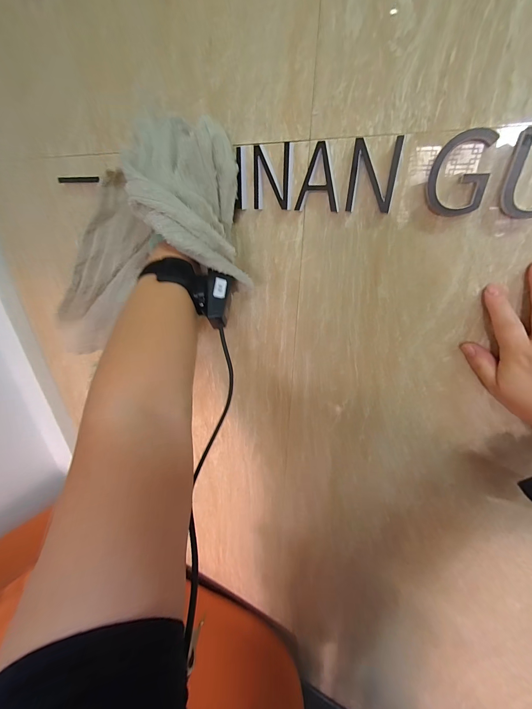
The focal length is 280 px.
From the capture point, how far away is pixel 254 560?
747 mm

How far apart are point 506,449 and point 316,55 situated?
481 mm

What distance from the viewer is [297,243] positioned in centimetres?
35.2

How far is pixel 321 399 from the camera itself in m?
0.442

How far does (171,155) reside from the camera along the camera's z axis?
1.061 ft

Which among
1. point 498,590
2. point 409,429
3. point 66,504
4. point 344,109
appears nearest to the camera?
point 66,504

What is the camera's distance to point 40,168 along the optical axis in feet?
1.513

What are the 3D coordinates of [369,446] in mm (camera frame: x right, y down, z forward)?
(163, 145, 437)

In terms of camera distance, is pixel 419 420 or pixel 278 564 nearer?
pixel 419 420

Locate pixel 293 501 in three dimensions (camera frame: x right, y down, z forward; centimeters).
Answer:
(5.7, 30.4, 57.3)

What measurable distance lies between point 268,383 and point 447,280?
292 mm

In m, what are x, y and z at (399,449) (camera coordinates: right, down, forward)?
(0.200, 0.142, 0.415)

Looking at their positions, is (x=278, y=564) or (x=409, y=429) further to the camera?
(x=278, y=564)

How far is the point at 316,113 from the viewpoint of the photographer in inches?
11.15

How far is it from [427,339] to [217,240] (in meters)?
0.273

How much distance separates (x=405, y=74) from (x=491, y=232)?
0.527 ft

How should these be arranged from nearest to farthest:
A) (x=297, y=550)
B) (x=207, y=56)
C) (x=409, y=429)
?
(x=207, y=56)
(x=409, y=429)
(x=297, y=550)

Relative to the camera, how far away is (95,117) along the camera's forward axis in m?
0.388

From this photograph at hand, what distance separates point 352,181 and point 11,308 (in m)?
0.765

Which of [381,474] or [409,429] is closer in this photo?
[409,429]

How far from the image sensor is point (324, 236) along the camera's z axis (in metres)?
0.335

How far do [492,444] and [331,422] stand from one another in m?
0.207

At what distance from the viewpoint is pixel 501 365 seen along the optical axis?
286mm
